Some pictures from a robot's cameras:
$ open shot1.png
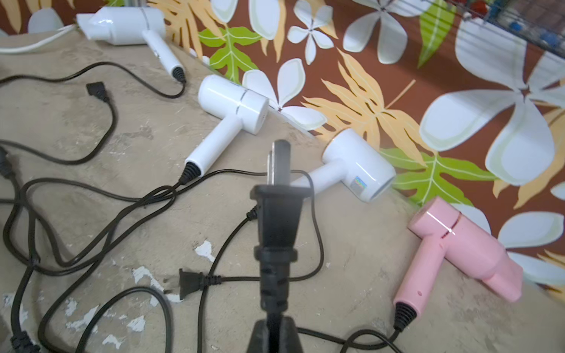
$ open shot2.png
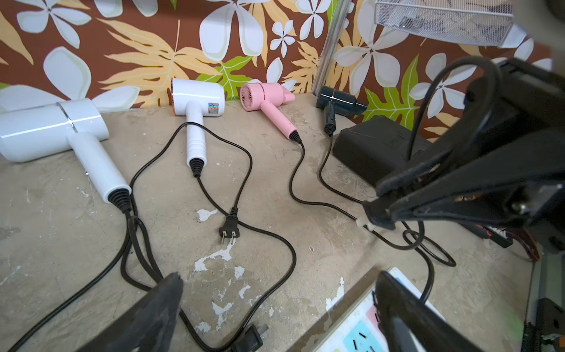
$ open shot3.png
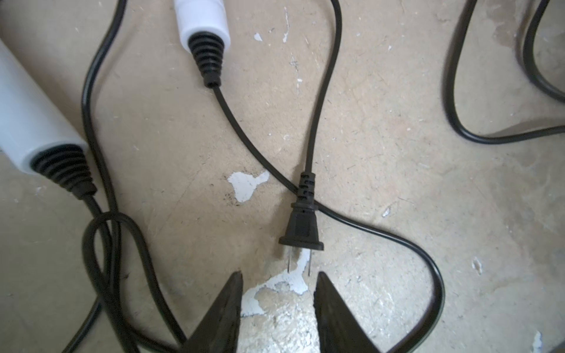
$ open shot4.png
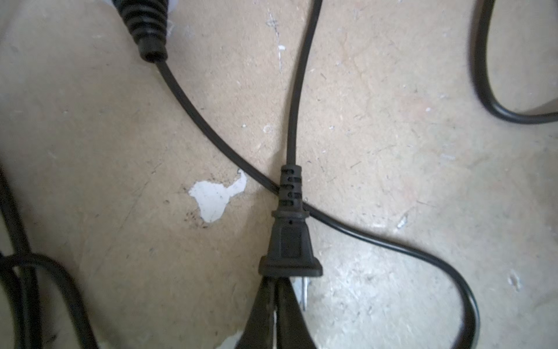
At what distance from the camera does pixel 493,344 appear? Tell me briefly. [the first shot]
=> Approximately 35cm.
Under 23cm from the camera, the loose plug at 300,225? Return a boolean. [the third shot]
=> True
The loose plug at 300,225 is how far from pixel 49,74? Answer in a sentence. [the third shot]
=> That's roughly 21cm.
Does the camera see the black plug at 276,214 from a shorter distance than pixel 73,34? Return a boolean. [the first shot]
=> True
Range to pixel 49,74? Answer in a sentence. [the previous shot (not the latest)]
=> I'd estimate 15cm.
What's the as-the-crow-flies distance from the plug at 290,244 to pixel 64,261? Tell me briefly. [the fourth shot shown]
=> Close to 11cm.
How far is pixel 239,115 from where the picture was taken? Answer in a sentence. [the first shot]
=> That's 45cm.
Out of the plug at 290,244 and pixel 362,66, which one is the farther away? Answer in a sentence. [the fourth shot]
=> I'd go with pixel 362,66.
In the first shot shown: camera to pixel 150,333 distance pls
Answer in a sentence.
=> It's roughly 23cm from the lens.
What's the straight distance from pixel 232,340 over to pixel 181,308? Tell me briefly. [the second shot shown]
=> About 6cm.
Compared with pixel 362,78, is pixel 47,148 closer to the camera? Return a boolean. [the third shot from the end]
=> True
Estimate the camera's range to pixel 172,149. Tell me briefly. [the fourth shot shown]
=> Close to 10cm.
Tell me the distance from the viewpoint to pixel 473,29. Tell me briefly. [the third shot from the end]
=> Approximately 38cm.
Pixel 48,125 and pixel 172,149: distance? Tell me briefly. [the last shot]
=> roughly 6cm
